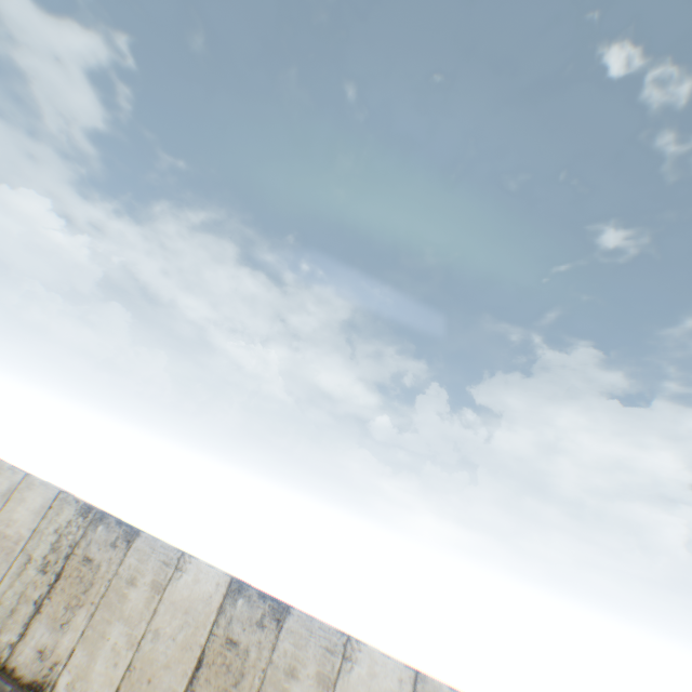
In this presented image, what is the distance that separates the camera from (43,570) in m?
7.44

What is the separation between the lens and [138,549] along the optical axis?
7344mm

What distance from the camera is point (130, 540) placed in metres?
7.47

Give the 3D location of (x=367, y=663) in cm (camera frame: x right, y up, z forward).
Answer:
(36, -540, 588)

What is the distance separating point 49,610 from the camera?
7.05 m

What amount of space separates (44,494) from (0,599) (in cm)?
204

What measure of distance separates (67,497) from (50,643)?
108 inches

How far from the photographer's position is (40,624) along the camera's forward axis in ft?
22.8

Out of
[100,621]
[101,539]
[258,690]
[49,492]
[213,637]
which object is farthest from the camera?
[49,492]

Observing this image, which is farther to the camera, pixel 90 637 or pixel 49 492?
pixel 49 492

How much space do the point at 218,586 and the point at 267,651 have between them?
57.1 inches

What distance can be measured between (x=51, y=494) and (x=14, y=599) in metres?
2.03

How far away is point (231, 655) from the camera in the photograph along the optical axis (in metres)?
6.22

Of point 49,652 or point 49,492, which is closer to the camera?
point 49,652

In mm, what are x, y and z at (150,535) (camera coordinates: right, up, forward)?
(-4215, -4098, 7473)

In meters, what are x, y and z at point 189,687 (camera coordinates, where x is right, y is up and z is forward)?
(-2.75, -6.01, 6.10)

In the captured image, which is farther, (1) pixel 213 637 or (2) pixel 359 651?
(1) pixel 213 637

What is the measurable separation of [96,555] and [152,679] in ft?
8.83

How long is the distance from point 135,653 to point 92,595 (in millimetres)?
1531

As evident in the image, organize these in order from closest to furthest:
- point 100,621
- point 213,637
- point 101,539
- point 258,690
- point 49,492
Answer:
point 258,690 → point 213,637 → point 100,621 → point 101,539 → point 49,492

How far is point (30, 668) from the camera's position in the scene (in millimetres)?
6605

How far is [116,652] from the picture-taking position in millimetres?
6516

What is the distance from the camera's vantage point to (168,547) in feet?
23.9
